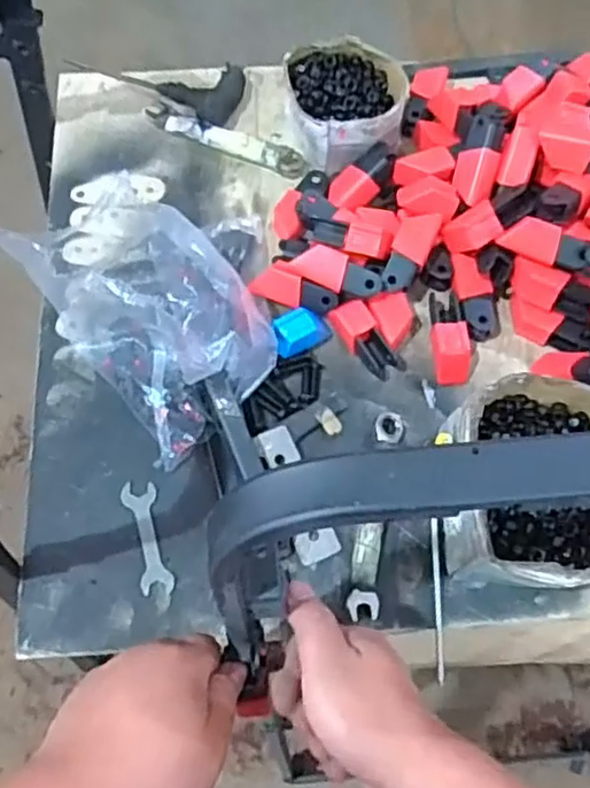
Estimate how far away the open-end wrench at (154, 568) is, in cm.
62.7
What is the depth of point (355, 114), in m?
0.76
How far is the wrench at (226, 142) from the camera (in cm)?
80.4
